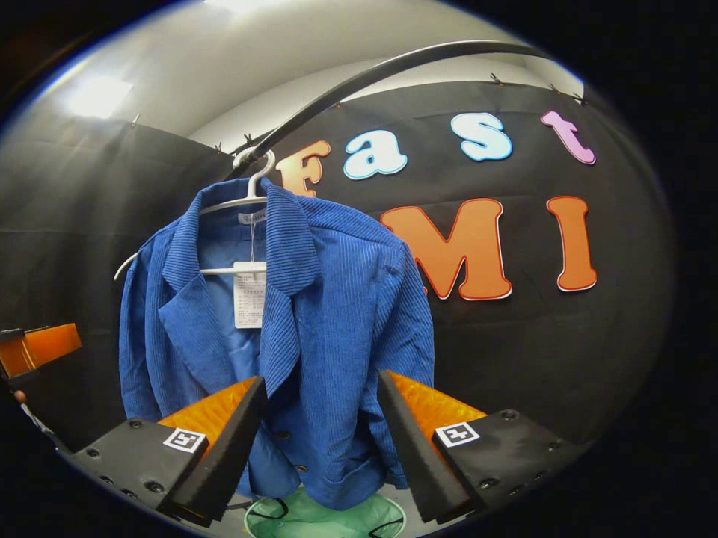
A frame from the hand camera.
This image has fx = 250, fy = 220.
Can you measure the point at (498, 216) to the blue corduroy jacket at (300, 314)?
roughly 0.653 metres

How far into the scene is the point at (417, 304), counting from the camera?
0.248 metres.

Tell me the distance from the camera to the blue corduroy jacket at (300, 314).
Looks like 0.235 metres.

